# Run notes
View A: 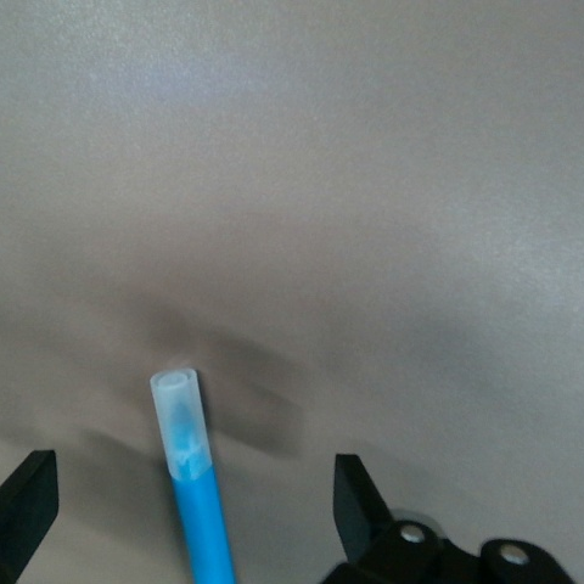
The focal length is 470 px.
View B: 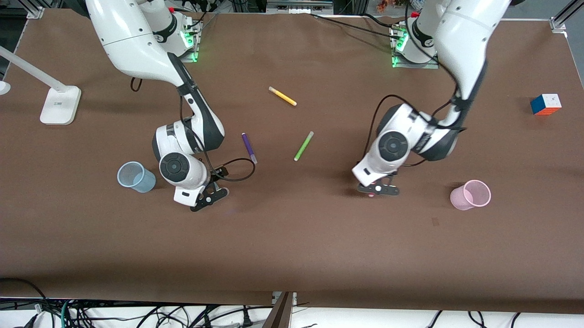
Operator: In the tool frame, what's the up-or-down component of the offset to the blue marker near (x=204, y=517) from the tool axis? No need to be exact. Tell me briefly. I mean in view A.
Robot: About 21 millimeters down.
